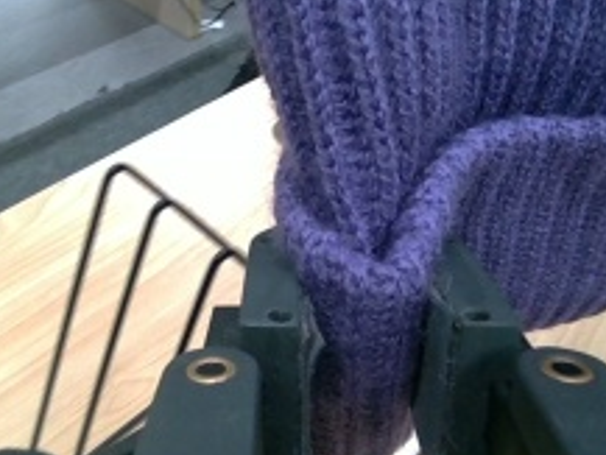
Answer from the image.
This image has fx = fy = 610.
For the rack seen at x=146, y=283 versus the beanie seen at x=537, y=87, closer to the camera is the beanie.
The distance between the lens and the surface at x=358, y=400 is 0.088 m.
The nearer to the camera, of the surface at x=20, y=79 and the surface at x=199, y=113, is the surface at x=199, y=113.
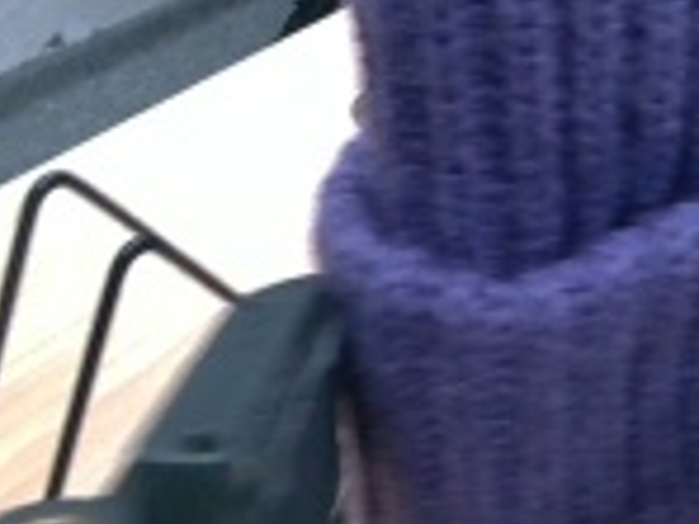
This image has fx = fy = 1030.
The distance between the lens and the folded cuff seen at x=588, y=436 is 0.111 m.
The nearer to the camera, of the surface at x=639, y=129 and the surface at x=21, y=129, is the surface at x=639, y=129.
